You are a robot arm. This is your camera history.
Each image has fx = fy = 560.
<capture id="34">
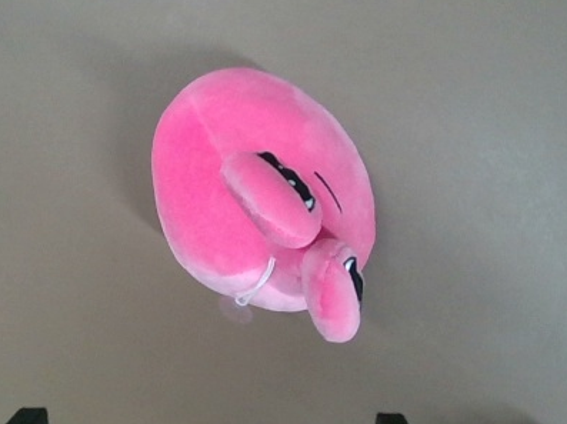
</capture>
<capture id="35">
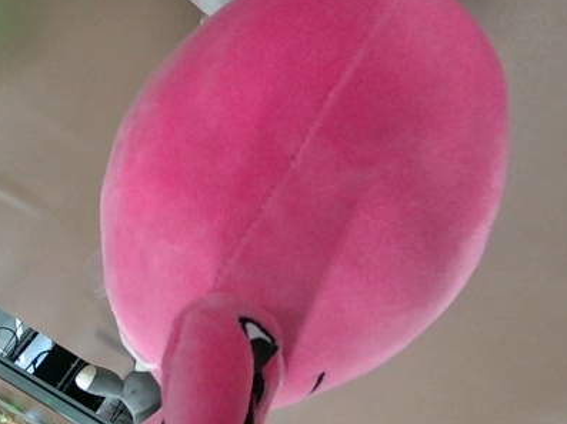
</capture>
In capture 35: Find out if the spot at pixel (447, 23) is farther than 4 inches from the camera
yes
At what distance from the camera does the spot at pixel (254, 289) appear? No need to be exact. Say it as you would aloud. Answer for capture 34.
fourteen inches
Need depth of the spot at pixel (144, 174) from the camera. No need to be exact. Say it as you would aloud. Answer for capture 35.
six inches
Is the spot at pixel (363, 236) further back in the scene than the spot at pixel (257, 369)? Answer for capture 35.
yes
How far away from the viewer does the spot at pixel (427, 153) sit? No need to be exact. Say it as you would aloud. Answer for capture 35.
seven inches
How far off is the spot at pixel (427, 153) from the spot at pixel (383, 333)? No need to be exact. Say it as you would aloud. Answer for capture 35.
two inches
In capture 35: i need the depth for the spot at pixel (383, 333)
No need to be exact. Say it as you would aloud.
seven inches
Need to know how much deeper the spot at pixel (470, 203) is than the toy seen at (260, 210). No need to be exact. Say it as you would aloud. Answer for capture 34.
eight inches
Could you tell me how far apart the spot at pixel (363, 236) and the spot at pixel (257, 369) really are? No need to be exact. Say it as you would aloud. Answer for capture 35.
two inches
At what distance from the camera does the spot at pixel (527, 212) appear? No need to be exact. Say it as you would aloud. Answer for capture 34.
nineteen inches
